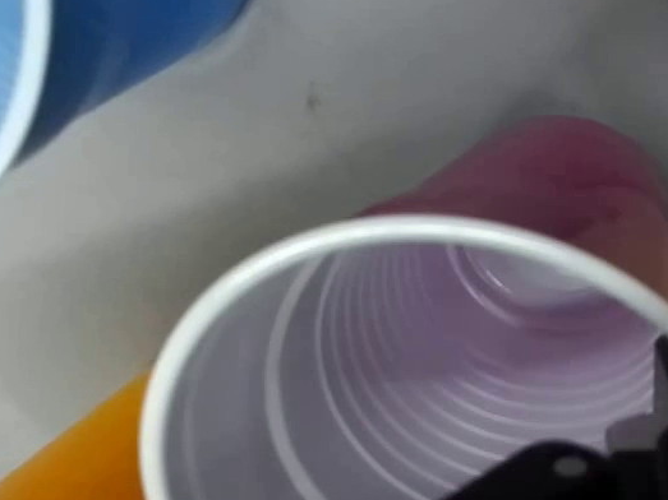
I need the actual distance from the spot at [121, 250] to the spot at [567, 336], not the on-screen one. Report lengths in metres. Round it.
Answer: About 0.13 m apart.
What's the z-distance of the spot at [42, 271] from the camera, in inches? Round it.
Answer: It's 11 in away.
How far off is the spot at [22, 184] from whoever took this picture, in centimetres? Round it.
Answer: 28 cm, roughly.
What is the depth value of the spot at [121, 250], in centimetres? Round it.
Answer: Its depth is about 28 cm.
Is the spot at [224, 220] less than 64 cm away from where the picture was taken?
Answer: Yes.
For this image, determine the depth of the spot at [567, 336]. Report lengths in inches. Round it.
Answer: It's about 9 in away.
